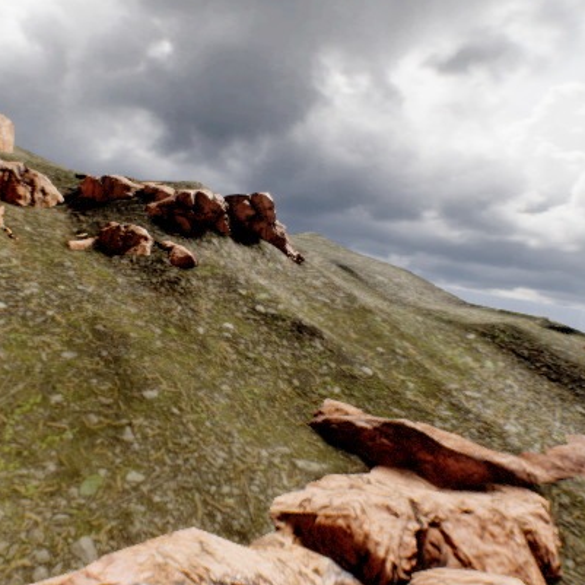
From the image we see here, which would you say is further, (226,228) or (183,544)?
(226,228)

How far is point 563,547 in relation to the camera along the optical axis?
35.9m

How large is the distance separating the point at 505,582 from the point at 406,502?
6334mm

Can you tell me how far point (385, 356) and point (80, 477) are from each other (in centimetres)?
3536

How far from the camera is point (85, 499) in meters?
24.7

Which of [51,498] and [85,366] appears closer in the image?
[51,498]

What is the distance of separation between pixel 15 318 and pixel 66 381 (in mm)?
8451

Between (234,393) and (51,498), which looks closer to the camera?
(51,498)

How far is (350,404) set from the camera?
142 feet

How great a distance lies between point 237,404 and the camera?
121 ft

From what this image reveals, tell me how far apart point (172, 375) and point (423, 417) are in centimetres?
2314

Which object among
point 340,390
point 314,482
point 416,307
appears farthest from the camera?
point 416,307

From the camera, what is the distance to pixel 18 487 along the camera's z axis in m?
23.7

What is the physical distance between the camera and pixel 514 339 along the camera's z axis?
68771 mm

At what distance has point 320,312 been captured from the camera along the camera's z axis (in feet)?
190

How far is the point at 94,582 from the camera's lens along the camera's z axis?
16515 mm

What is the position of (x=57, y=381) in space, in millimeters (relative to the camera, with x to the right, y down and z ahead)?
(-16074, 6001, 31244)

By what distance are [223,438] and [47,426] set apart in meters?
11.2

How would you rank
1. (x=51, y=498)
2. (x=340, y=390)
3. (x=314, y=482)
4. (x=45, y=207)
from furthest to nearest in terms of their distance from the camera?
(x=45, y=207)
(x=340, y=390)
(x=314, y=482)
(x=51, y=498)

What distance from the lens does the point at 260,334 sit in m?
47.7

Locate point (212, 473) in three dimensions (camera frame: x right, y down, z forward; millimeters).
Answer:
(-5003, 10783, 29288)

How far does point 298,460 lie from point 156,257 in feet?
93.9

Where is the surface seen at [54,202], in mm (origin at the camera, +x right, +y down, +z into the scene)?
(-31812, -12028, 58529)
